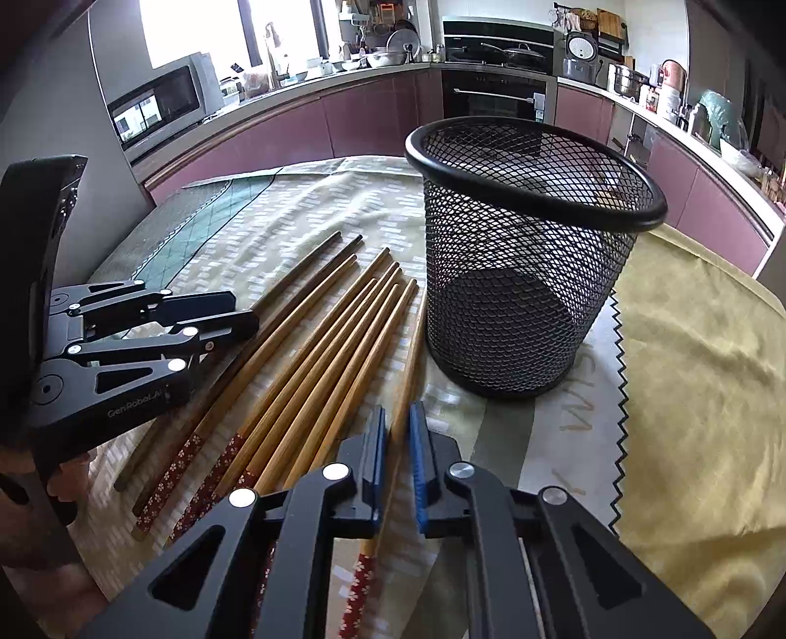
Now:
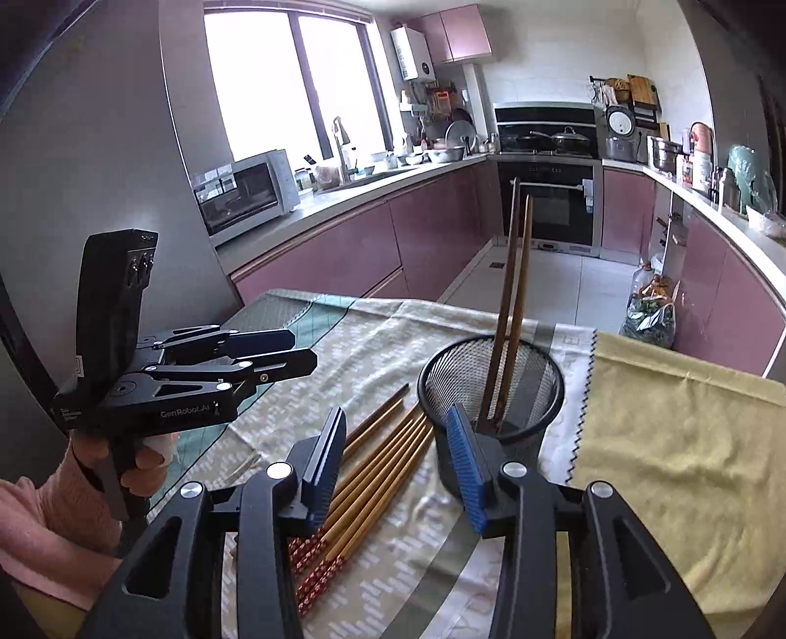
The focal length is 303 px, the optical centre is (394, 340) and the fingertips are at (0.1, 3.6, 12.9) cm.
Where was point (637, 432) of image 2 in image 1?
[673, 301]
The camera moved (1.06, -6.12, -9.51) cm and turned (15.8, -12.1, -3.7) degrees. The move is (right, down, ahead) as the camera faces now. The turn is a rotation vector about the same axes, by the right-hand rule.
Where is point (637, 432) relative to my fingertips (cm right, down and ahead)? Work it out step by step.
In image 1: (673, 301)
Lens distortion: too large to triangulate
Estimated depth ≈ 19.7 cm
Right of the camera ≈ 21.8 cm
Down from the camera ≈ 8.2 cm
Offset = (right, down, depth) - fingertips = (21.8, 8.2, 19.7) - (0.1, 3.6, 12.9) = (21.7, 4.6, 6.8) cm
Between the fingers? no
